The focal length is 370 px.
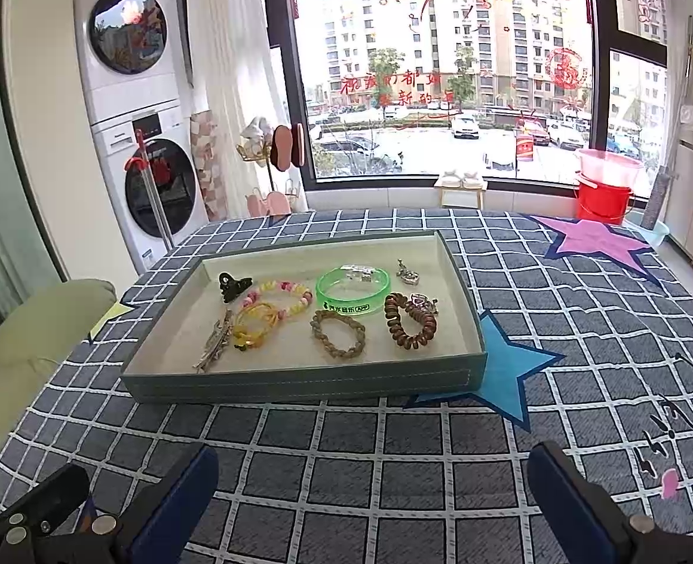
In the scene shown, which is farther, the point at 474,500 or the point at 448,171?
the point at 448,171

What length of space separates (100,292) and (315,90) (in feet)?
5.83

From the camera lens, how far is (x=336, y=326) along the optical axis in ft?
1.06

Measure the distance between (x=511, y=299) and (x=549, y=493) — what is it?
28.7cm

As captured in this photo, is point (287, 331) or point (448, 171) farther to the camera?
point (448, 171)

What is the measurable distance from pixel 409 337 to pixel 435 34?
201.6cm

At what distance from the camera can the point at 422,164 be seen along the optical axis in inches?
81.73

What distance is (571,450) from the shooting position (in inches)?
7.26

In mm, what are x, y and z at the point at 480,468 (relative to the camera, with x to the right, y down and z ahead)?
(80, 109, 189)

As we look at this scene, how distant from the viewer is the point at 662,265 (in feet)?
1.22

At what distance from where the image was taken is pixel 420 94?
6.106 feet

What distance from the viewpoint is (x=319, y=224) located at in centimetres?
55.4

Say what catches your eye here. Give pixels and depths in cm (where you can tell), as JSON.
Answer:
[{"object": "coil tie", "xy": [410, 322]}, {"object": "tray", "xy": [310, 381], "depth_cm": 24.4}, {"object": "bangle", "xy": [353, 290]}, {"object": "window", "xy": [441, 52]}]

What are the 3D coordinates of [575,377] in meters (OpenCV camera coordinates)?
(0.176, 0.068, 0.236)

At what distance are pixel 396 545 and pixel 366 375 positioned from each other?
4.42 inches

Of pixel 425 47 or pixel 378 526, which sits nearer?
pixel 378 526

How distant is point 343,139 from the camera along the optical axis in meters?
2.11

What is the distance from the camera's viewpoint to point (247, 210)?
6.834ft
